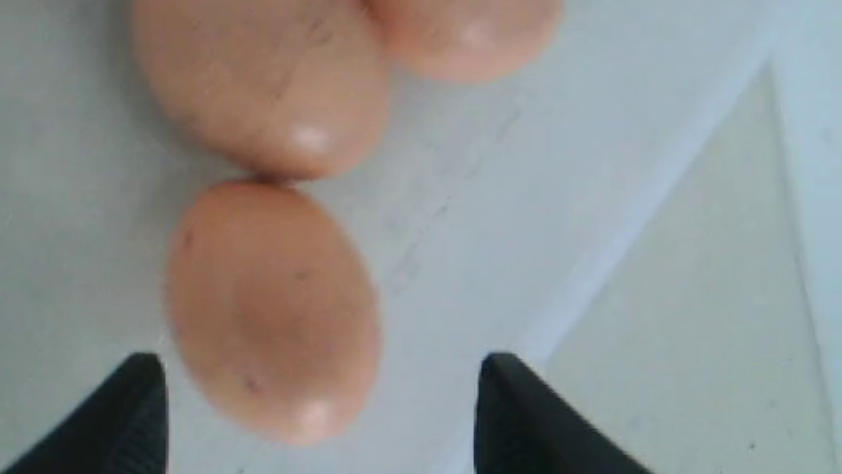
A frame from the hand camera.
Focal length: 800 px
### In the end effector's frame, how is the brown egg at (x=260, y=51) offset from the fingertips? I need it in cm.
left: 1.3 centimetres, then up: 4.5 centimetres, then forward: 5.1 centimetres

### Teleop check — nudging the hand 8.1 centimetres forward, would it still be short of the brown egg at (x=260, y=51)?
no

